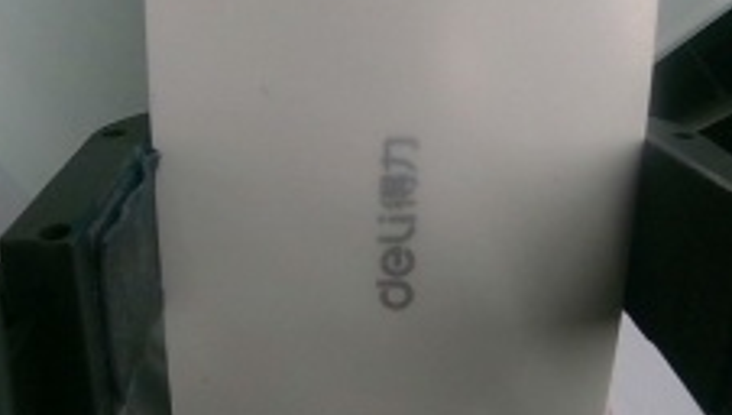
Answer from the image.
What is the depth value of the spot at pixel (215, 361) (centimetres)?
9.5 cm.
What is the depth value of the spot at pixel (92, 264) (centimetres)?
6.9 cm.
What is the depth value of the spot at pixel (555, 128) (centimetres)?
8.8 cm.
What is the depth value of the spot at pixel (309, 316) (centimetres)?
9.3 cm.
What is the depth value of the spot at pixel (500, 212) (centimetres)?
9.0 cm.
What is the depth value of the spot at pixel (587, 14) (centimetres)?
8.5 cm.
